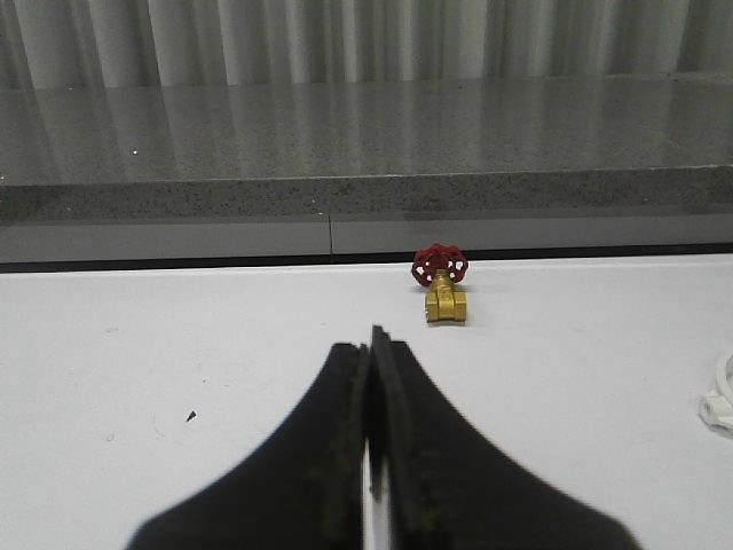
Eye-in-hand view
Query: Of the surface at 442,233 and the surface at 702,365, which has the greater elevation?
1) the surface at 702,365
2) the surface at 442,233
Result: 2)
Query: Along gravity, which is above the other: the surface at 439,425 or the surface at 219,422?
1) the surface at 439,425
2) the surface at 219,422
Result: 1)
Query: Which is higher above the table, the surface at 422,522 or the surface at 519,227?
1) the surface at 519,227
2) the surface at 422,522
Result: 2)
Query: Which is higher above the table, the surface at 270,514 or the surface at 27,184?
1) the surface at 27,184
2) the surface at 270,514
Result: 2)
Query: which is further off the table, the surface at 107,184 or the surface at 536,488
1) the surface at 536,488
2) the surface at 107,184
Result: 1)
